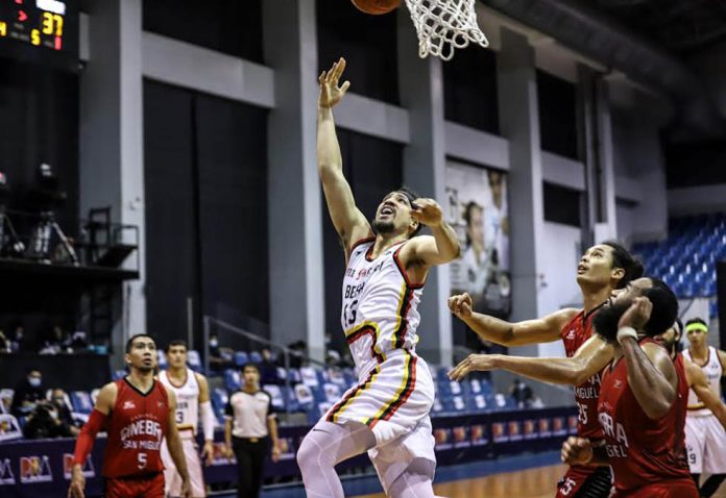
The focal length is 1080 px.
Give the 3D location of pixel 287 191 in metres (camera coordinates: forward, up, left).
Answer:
(23.23, 1.24, 1.63)

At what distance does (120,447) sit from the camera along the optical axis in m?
7.99

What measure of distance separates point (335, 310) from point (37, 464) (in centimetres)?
1341

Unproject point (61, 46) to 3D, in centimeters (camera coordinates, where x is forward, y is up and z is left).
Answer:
(1738, 326, 486)

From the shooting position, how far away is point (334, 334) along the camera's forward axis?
24.9 meters

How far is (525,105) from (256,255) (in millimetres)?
10696

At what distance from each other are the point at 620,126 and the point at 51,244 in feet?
78.4

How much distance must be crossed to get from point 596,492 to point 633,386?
1.64 meters

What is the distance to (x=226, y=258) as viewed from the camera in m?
22.5

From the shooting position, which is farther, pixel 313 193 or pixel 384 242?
pixel 313 193

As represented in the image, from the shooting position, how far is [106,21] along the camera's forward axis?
1967 cm

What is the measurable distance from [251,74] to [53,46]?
20.7 ft

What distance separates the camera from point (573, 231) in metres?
33.2

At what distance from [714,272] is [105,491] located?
27.3 m

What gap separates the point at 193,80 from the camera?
21.7 metres

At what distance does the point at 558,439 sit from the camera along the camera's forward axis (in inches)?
920

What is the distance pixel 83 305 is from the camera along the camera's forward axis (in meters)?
19.0

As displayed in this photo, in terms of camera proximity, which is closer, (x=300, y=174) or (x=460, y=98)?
(x=300, y=174)

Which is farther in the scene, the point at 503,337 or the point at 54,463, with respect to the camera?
the point at 54,463

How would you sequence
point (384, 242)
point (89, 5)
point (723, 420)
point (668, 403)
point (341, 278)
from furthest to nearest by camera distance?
point (341, 278)
point (89, 5)
point (723, 420)
point (384, 242)
point (668, 403)

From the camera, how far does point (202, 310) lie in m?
21.7

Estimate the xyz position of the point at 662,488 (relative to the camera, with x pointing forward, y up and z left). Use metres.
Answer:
(4.35, -0.96, -1.21)

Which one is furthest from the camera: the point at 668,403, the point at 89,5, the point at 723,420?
the point at 89,5
